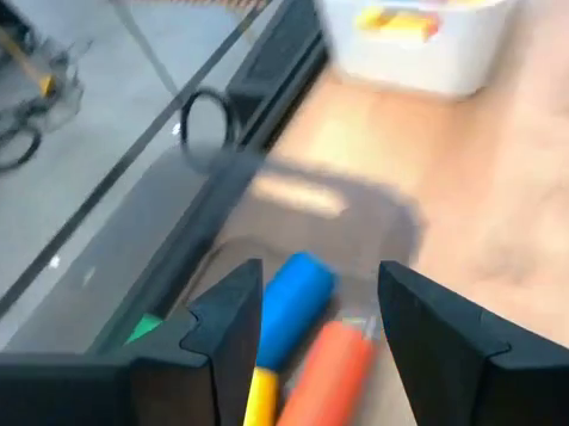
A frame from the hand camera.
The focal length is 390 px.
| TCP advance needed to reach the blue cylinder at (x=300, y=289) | 0.078 m |
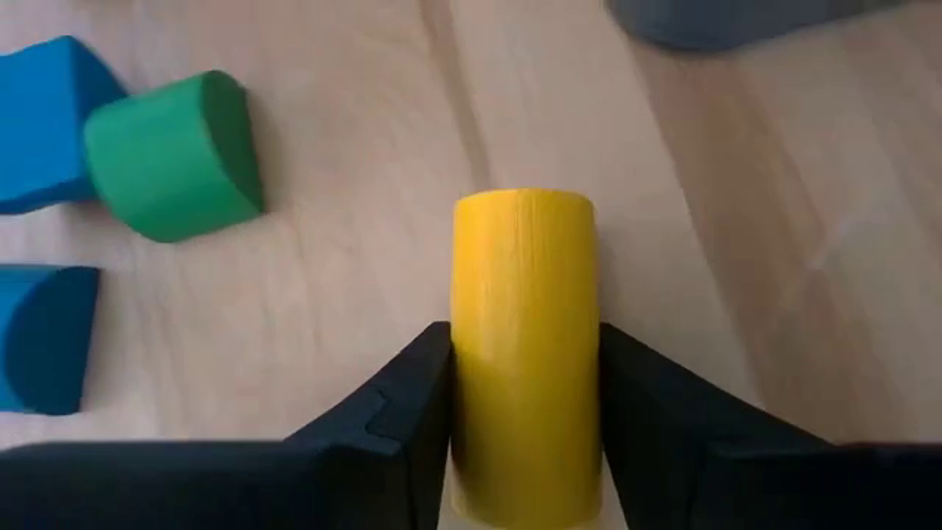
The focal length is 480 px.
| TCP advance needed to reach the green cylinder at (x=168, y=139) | 0.011 m |
